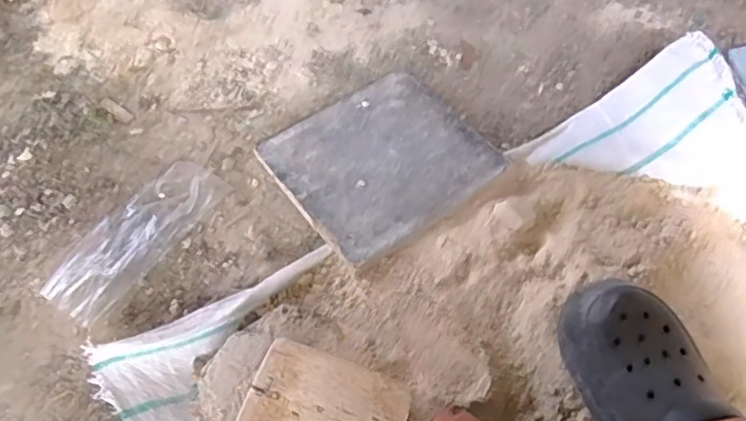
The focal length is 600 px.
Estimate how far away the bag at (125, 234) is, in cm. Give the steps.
Edge pixels: (59, 309), (203, 166)
Real size ≈ 25.2 cm
Size in pixels = sqrt((203 - 59)^2 + (309 - 166)^2) = 203 px
Distance = focal length * real size / size in pixels = 600 * 25.2 / 203 = 74.5 cm
